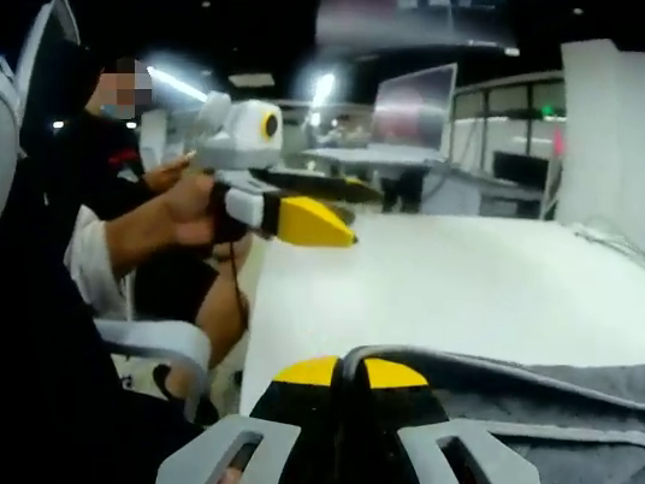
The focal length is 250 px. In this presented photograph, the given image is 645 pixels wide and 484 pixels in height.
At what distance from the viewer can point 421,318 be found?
0.202 metres

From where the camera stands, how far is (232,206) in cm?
18.4

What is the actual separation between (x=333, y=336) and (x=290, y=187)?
0.163 m

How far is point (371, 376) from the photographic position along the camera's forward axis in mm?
88

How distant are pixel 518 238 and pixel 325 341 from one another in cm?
48.7

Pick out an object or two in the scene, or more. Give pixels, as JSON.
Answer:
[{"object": "towel", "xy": [567, 405]}]

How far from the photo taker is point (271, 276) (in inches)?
10.60

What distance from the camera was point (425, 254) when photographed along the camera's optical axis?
33.6 cm

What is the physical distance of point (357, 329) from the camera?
191 mm

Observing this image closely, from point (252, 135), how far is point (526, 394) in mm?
277

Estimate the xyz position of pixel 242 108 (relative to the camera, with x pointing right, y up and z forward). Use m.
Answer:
(-0.074, 0.119, 0.200)

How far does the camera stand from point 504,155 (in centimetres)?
276.7

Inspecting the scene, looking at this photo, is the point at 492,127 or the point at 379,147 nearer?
the point at 379,147

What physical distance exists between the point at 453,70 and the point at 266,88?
16.433 ft

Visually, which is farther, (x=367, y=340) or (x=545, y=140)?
(x=545, y=140)

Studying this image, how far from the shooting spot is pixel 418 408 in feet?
0.205

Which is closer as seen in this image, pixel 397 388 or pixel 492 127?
pixel 397 388

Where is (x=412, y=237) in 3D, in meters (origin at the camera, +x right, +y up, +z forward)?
(0.147, 0.007, 0.401)
